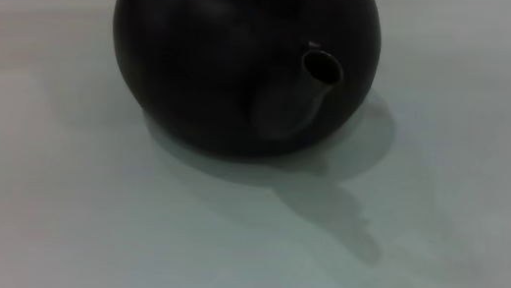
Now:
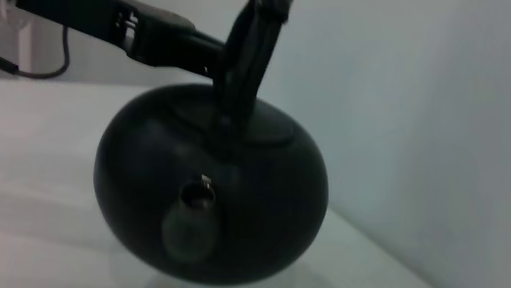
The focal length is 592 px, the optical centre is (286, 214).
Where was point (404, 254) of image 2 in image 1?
out of view
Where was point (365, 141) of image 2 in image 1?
out of view
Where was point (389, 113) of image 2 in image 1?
out of view
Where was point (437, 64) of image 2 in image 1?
out of view
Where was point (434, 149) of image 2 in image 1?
out of view
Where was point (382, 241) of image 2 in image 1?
out of view
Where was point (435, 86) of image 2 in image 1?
out of view
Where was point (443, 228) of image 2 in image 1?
out of view
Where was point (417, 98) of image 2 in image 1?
out of view
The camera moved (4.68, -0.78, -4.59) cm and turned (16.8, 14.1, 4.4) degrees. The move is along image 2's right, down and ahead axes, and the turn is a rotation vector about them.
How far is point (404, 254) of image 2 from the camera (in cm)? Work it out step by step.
In image 1: out of view, so can't triangulate
Depth by eye ≈ 49.4 cm
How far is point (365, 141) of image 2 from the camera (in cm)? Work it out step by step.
In image 1: out of view, so can't triangulate
Depth by eye ≈ 51.4 cm
